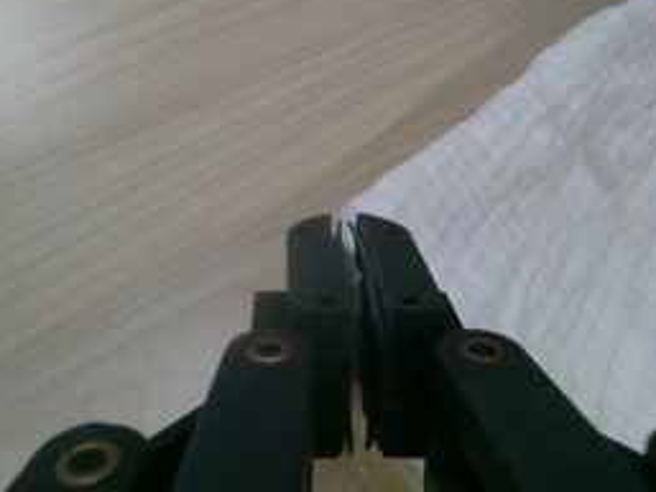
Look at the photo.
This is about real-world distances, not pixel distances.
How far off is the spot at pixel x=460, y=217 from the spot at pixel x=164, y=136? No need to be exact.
10 centimetres

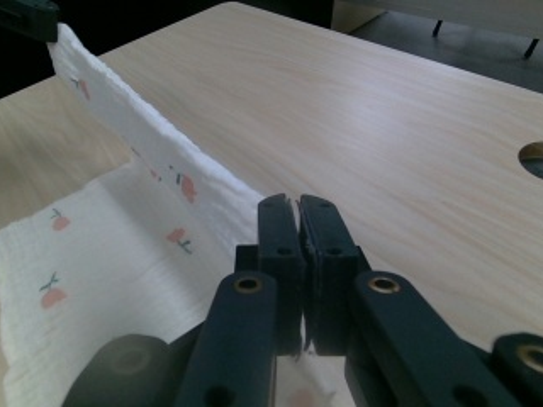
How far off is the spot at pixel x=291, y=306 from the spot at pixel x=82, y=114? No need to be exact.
44 centimetres

